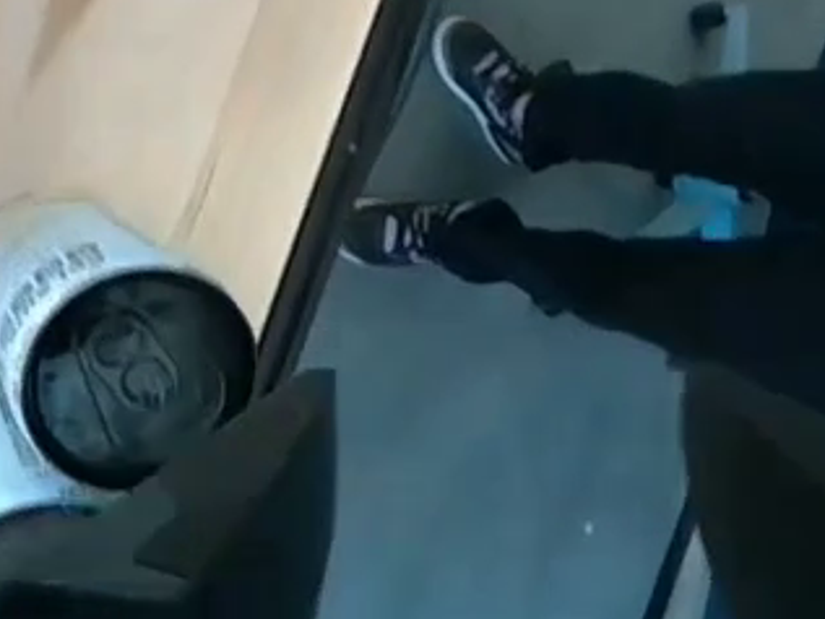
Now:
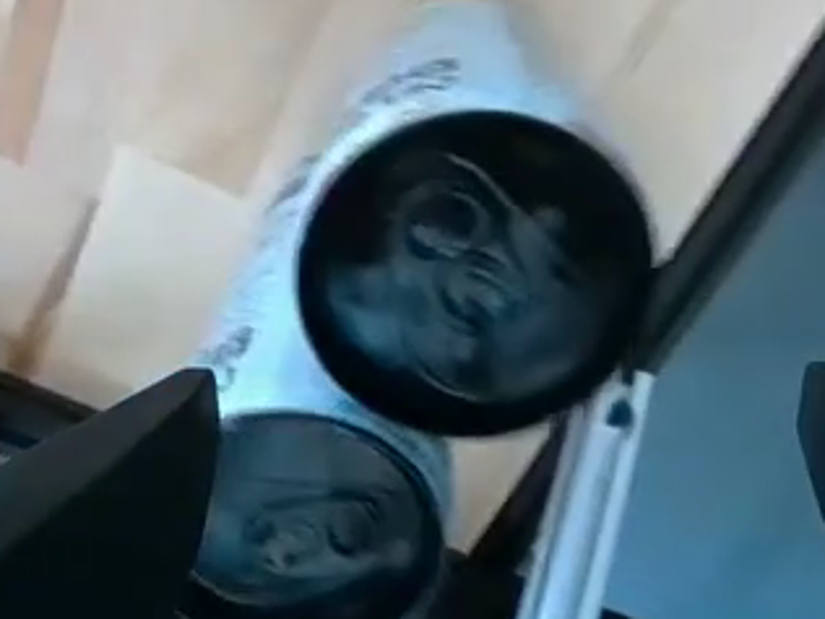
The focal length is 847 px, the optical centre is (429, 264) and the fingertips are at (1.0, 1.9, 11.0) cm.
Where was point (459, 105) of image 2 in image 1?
[116, 266]
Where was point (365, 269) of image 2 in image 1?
[70, 392]
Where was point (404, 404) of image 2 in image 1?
[111, 476]
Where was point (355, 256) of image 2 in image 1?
[60, 385]
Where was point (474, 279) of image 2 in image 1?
[144, 379]
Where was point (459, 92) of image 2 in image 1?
[110, 259]
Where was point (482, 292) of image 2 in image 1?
[151, 385]
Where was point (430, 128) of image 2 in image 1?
[102, 285]
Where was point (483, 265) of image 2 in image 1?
[147, 369]
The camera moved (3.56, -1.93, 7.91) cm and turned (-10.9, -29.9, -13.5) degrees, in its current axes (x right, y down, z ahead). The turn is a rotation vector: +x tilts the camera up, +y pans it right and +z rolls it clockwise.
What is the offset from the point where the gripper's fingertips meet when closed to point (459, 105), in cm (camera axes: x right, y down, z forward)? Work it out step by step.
Same point in image 1: (116, 266)
Lens distortion: small
With the camera's turn undone = (116, 266) rotated by (10.9, 29.9, 13.5) degrees = (595, 85)
Disparity in x = 595 - 459 = 136 px
Pixels from centre = 595 - 429 = 166 px
Depth = (focal length * move right - pixels from centre * move ahead) / disparity = (847 * 3.56 - 166 * 7.91) / 136 = (3015.32 - 1313.06) / 136 = 1702.26 / 136 = 12.5 cm
Right of the camera = (x - centre x) * depth / focal length = (459 - 429) * 12.5 / 847 = 0.4 cm
Down from the camera = (y - centre y) * depth / focal length = (105 - 264) * 12.5 / 847 = -2.3 cm
Offset = (right, down, depth) - fingertips = (0.4, -2.3, 12.5) - (1.0, 1.9, 11.0) = (-0.6, -4.2, 1.5) cm
If I closed now, would that point be between the fingertips? no
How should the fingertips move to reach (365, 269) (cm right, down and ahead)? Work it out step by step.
Same point in image 1: (70, 392)
Lens distortion: small
With the camera's turn undone = (70, 392) rotated by (10.9, 29.9, 13.5) degrees = (530, 194)
Disparity in x = 530 - 365 = 165 px
Pixels from centre = 530 - 429 = 101 px
Depth = (focal length * move right - pixels from centre * move ahead) / disparity = (847 * 3.56 - 101 * 7.91) / 165 = (3015.32 - 798.91) / 165 = 2216.41 / 165 = 13.4 cm
Right of the camera = (x - centre x) * depth / focal length = (365 - 429) * 13.4 / 847 = -1.0 cm
Down from the camera = (y - centre y) * depth / focal length = (269 - 264) * 13.4 / 847 = 0.1 cm
Offset = (right, down, depth) - fingertips = (-1.0, 0.1, 13.4) - (1.0, 1.9, 11.0) = (-2.0, -1.8, 2.4) cm
If I closed now, would that point be between the fingertips? no
